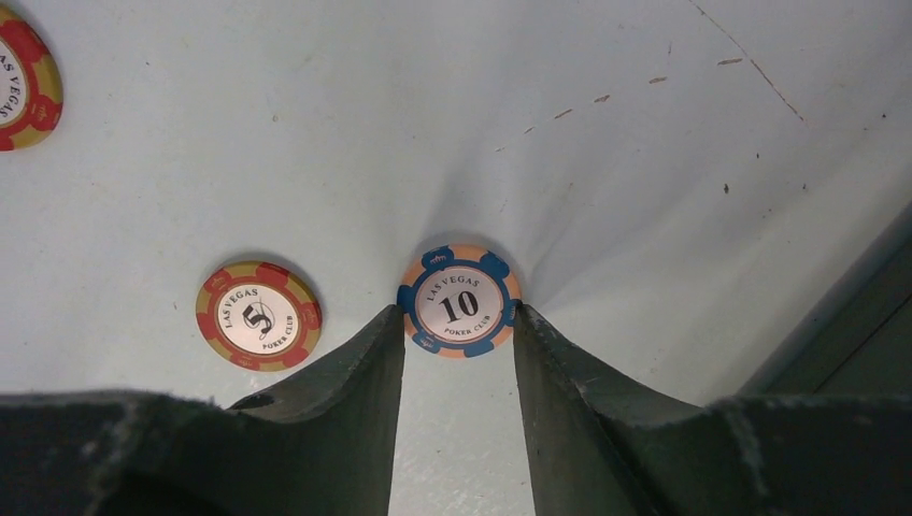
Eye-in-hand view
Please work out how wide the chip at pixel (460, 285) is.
It measures about 3.8 centimeters.
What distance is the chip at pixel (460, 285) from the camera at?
The chip at pixel (460, 285) sits about 14.5 centimeters away.
